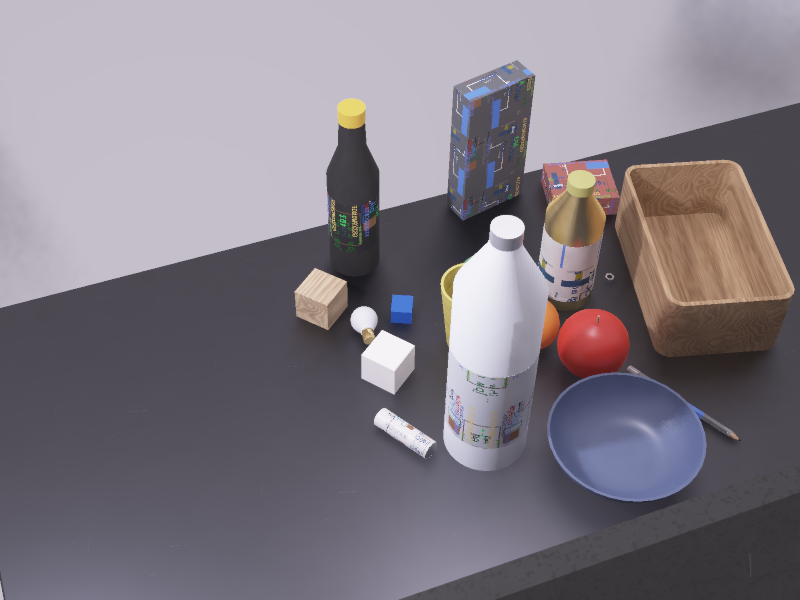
depth reading for the cube at column 321, row 298 ... 4.5 feet
nearer item, the surface at column 146, row 151 vs the box at column 489, row 138 ... the box at column 489, row 138
extra depth of the surface at column 63, row 22 over the bottle at column 572, row 242 ... 4.9 feet
est. distance the cube at column 321, row 298 to the box at column 489, row 138 ... 0.9 feet
viewer distance to the surface at column 109, row 100 ... 8.6 feet
farther from camera (the surface at column 362, row 309 vs the surface at column 83, row 552) ... the surface at column 362, row 309
depth to the block at column 401, row 309 ... 4.6 feet
